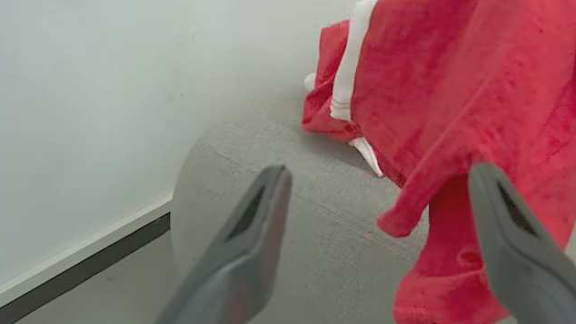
### how much farther is the surface at (83, 250) compared to the surface at (339, 104)
Measure in cm. Digits only.
32.2

### how much farther is the surface at (41, 192) compared to the surface at (328, 266)
Measure in cm. Digits only.
24.2

### how much farther is the surface at (491, 132) compared to the surface at (243, 243)
Measure in cm. Digits only.
9.3

### Find the depth of the surface at (562, 68). Measure in cm. Digits only.
17.8

### Can you measure the surface at (243, 243) to the surface at (83, 250)? Measure in cm. Digits only.
74.4

